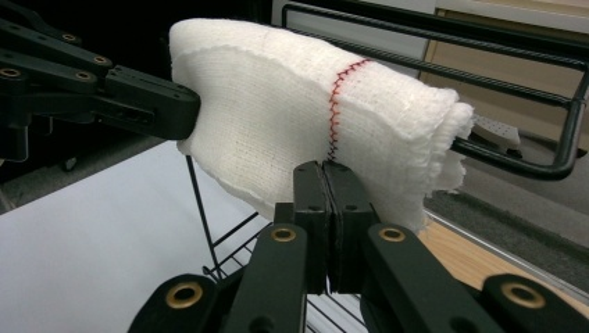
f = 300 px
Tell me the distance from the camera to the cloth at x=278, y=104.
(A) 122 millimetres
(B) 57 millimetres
(A)
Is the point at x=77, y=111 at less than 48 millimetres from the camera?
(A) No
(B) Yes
(A)
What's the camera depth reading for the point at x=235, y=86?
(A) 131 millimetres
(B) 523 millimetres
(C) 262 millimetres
(A)
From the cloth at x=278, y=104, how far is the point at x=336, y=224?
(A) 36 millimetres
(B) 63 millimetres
(B)
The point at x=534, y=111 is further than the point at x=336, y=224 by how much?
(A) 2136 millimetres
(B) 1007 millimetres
(B)
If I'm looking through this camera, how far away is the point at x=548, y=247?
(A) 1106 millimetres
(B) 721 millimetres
(A)
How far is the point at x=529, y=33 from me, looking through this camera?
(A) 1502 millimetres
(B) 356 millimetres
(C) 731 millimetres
(C)
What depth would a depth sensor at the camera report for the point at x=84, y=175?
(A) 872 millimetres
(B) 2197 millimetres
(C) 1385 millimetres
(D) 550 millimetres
(C)
